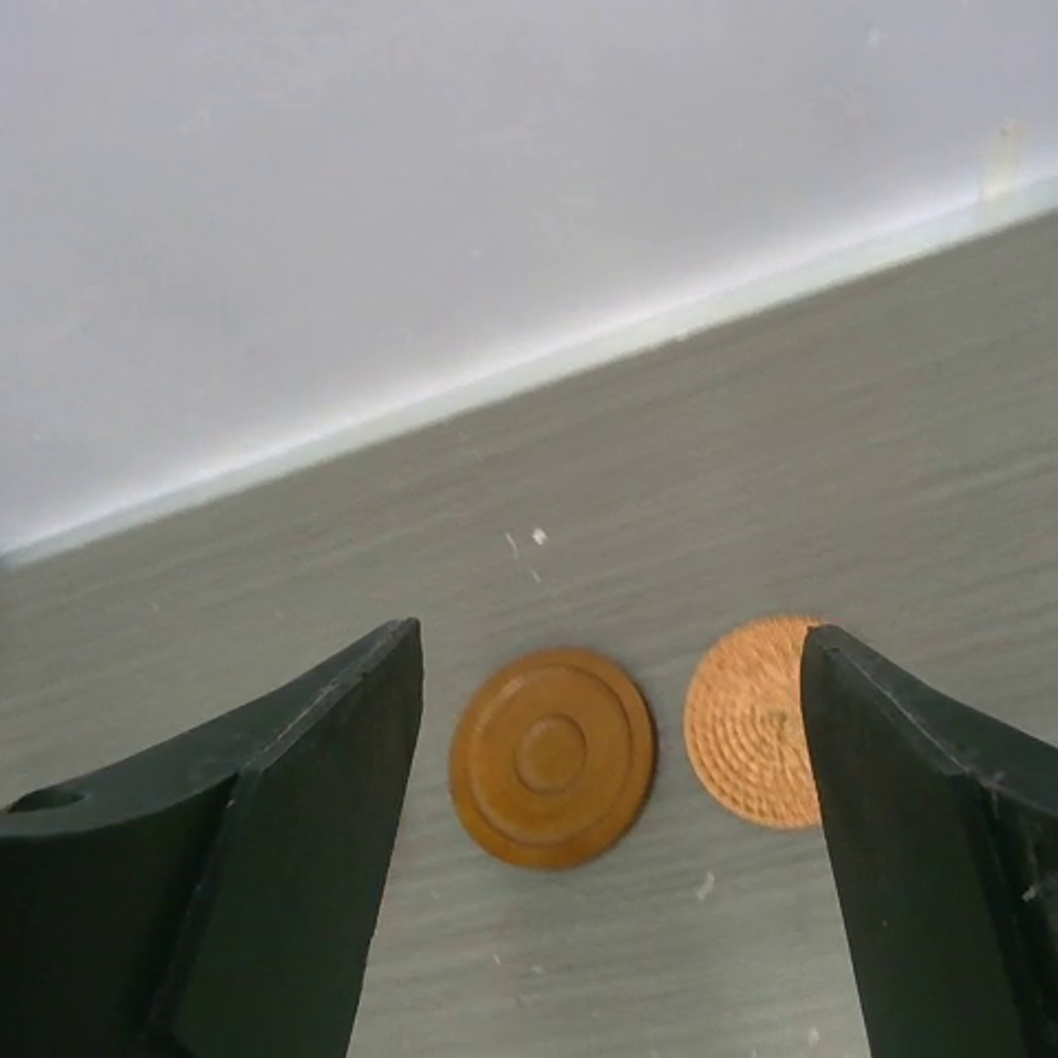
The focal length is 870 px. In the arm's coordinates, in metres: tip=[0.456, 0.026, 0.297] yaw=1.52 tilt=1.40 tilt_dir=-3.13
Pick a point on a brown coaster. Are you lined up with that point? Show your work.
Brown coaster: pixel (556, 743)
Spot straight below the gripper: (829, 876)
Gap right in the picture ≈ -0.126 m
Gap up in the picture ≈ 0.069 m
Picture right, in the arm's axes = (cos(yaw), sin(yaw)) = (cos(1.52), sin(1.52)) = (0.051, 0.999)
Picture up, in the arm's axes = (-sin(yaw), cos(yaw)) = (-0.999, 0.051)
Move = gap right × picture right + gap up × picture up = -0.126 × (0.051, 0.999) + 0.069 × (-0.999, 0.051) = (-0.075, -0.122) m
Goal = tip + move = (0.456, 0.026) + (-0.075, -0.122) = (0.381, -0.096) m
Length of the move = √((-0.075)² + (-0.122)²) = 0.143 m
Lined up (within 0.02 m)? 0.143 ≥ 0.02, so no
